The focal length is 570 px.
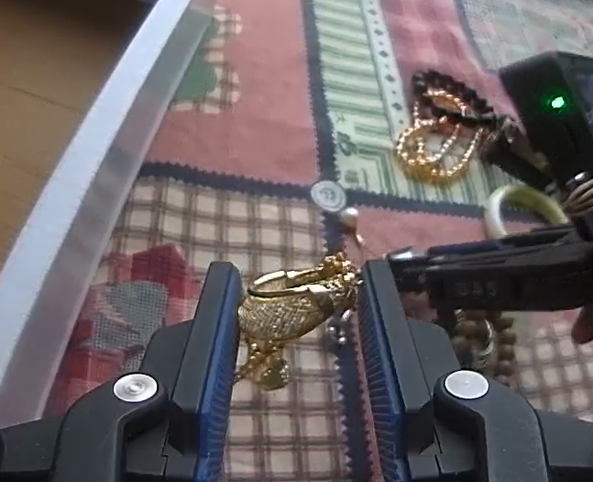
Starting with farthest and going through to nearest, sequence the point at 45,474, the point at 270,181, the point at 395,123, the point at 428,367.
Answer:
the point at 395,123, the point at 270,181, the point at 428,367, the point at 45,474

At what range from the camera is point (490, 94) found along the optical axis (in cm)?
47.1

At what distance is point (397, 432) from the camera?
0.077 meters

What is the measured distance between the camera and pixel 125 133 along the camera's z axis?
0.772 ft

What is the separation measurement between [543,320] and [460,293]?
164mm

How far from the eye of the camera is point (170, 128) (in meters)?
0.346

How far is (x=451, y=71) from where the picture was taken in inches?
18.70

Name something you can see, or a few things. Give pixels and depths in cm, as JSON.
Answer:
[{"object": "white tray", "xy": [81, 188], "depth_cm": 19.5}]

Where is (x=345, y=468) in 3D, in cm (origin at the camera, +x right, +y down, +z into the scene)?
(2.4, 11.5, 26.7)

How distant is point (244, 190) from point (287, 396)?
12.8 centimetres

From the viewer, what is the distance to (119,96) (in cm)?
22.3

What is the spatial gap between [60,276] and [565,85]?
0.205 meters

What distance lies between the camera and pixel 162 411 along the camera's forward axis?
7.9 cm

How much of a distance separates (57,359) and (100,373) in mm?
22

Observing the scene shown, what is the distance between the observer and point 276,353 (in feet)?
0.427

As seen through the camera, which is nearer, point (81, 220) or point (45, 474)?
point (45, 474)

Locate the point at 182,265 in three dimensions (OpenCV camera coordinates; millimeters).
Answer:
(-61, 14, 301)

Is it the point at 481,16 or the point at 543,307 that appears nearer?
the point at 543,307
